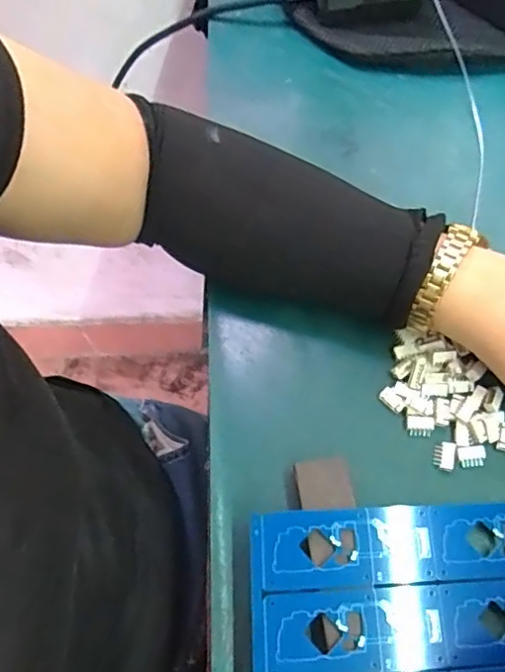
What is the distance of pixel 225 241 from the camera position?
0.36 metres

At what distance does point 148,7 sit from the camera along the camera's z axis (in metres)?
0.58

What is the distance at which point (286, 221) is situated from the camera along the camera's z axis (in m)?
0.34

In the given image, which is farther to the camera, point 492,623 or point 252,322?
point 252,322

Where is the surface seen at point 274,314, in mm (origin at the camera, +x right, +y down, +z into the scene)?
(16, -11, 360)

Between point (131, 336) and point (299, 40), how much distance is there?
0.83 metres

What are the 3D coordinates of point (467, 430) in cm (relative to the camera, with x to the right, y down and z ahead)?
(12.4, 5.5, 30.7)

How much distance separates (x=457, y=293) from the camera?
287 millimetres

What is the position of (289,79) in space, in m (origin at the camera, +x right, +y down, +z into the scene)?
(0.031, -0.186, 0.445)

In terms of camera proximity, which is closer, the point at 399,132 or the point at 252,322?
the point at 252,322

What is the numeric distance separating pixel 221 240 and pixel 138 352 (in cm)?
91.9

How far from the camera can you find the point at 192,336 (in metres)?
1.19

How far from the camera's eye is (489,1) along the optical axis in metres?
0.44

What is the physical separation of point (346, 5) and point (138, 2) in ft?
0.74

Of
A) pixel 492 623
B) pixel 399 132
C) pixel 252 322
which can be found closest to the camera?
pixel 492 623

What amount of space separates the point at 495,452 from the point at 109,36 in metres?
0.53

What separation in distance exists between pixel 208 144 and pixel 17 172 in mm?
108

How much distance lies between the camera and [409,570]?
0.27m

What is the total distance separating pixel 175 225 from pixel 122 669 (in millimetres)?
257

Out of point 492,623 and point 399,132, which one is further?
point 399,132

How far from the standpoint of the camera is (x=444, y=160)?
1.319ft

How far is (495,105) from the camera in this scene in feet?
1.39

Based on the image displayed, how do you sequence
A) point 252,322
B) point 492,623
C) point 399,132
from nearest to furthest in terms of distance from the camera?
point 492,623, point 252,322, point 399,132
